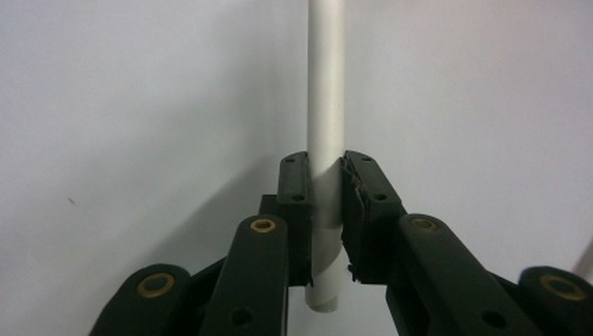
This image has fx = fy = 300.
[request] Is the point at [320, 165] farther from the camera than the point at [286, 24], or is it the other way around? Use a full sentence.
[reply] Ranking the point at [320, 165] and the point at [286, 24] by depth, the farther comes out as the point at [286, 24].
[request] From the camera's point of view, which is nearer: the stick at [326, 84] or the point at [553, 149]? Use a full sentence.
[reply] Between the stick at [326, 84] and the point at [553, 149], the one more in the foreground is the stick at [326, 84].
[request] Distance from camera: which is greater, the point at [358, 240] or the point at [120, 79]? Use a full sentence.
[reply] Looking at the point at [358, 240] and the point at [120, 79], the one further back is the point at [120, 79].
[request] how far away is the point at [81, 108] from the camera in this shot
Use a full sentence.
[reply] In this image, the depth of the point at [81, 108] is roughly 13.8 centimeters.
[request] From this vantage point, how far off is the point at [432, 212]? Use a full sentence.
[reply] The distance between the lens and the point at [432, 212] is 14.8 centimeters.
